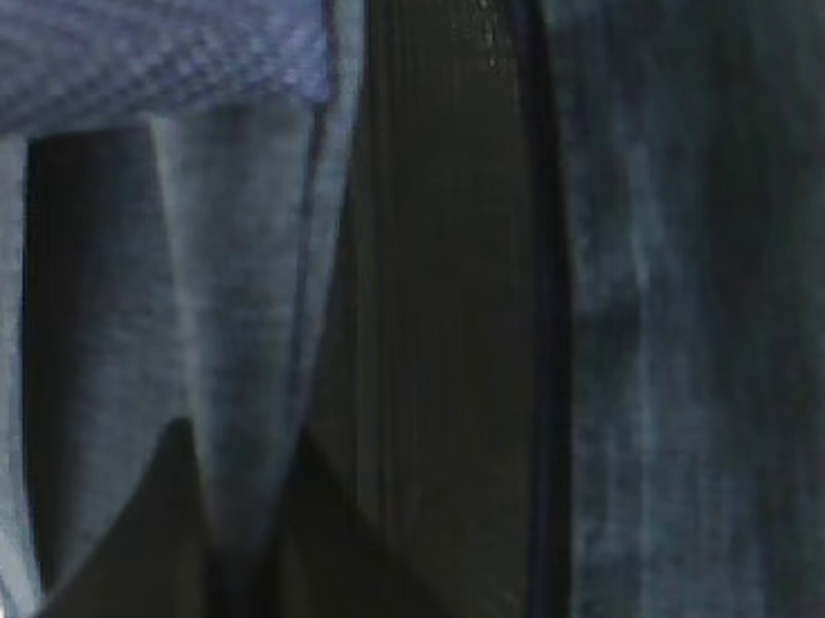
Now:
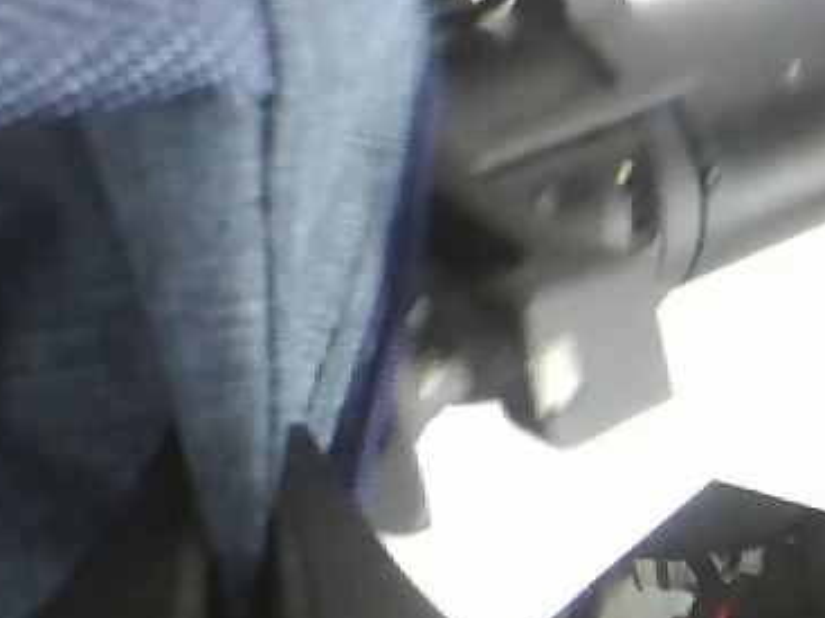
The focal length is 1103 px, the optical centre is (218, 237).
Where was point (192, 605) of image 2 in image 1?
on the gripper
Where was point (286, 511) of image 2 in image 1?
on the gripper
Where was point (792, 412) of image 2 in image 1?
out of view
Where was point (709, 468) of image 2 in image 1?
out of view
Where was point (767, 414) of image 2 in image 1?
out of view
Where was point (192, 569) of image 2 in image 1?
on the gripper
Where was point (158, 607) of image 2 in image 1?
on the gripper
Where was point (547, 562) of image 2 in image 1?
out of view
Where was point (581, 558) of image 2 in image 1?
out of view
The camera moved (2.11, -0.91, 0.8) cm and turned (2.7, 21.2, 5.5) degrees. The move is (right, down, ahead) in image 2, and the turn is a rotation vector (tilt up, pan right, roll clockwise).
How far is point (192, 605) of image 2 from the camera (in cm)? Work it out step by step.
Same point in image 1: it moves with the camera, so can't triangulate
Estimated depth ≈ 8.1 cm
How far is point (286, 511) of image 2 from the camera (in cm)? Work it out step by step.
Same point in image 1: it moves with the camera, so can't triangulate
Estimated depth ≈ 9.7 cm
